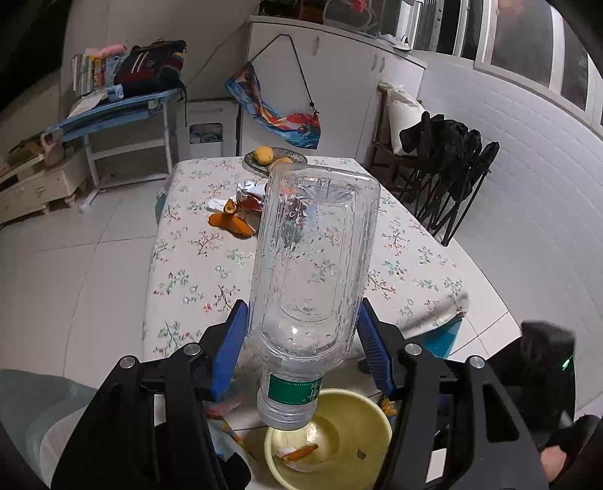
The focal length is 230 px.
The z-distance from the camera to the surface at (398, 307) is 28 cm.
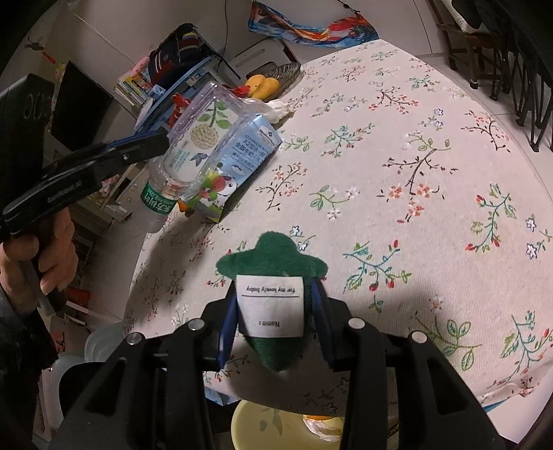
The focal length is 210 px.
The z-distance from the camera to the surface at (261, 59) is 86 cm.
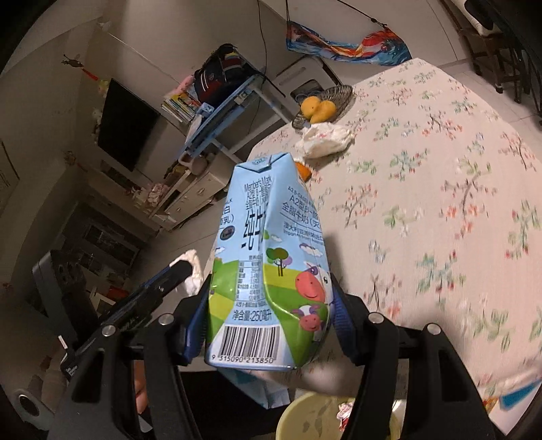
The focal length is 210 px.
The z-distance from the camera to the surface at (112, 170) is 247 cm.
